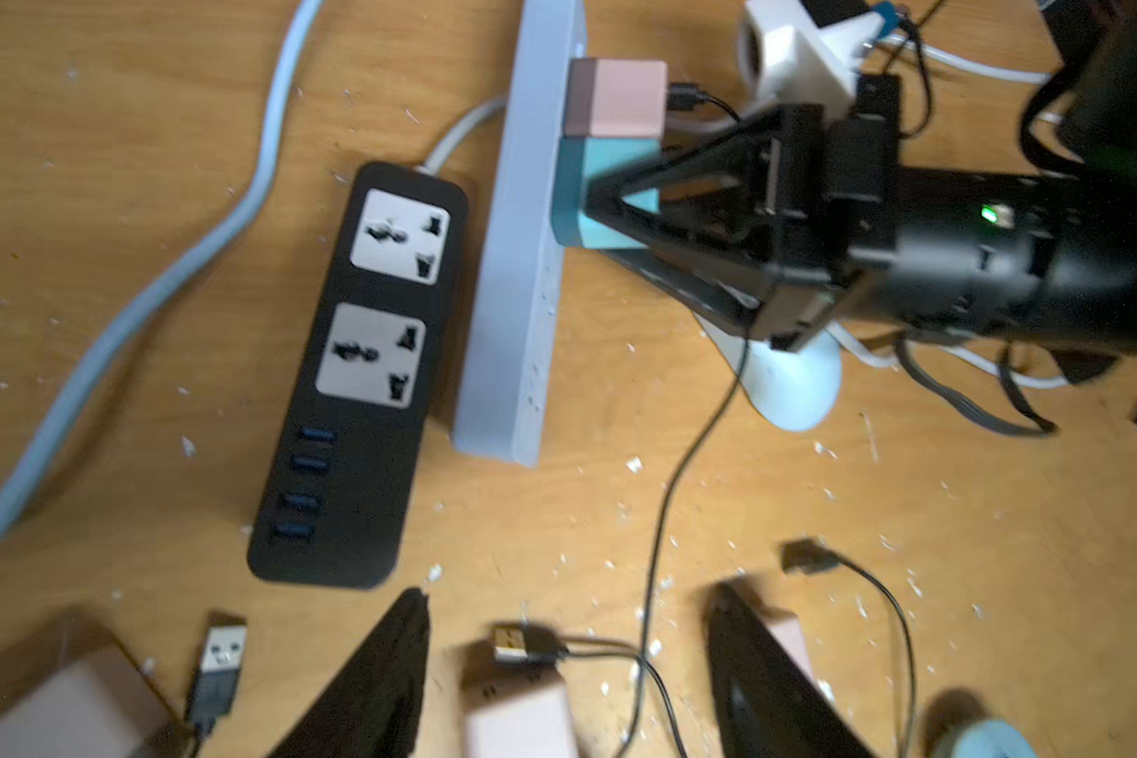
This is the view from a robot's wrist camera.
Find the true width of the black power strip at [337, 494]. About 47 mm across.
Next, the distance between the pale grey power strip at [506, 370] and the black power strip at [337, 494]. It's about 73 mm.
